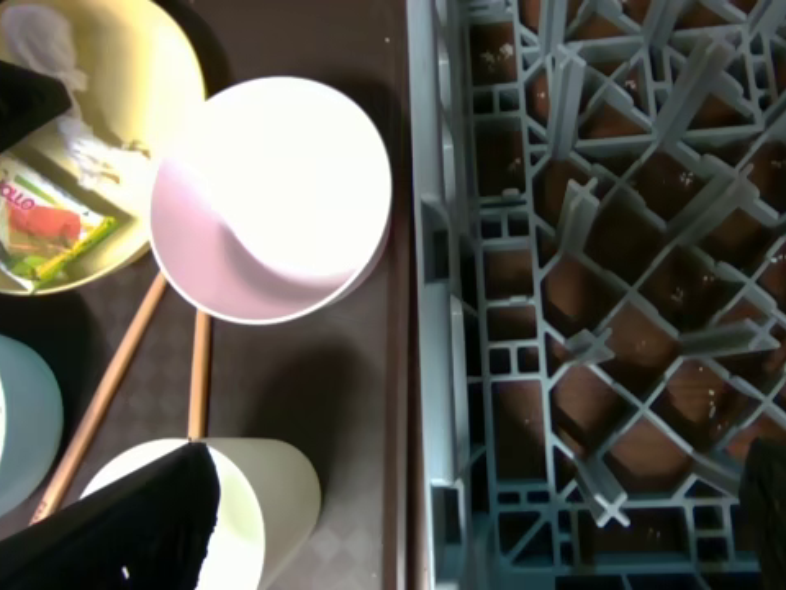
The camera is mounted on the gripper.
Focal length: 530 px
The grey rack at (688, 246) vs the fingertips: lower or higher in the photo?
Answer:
Higher.
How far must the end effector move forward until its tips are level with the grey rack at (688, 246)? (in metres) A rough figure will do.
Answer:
0.17 m.
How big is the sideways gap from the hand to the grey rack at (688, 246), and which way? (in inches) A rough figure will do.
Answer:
Right by 4 in.
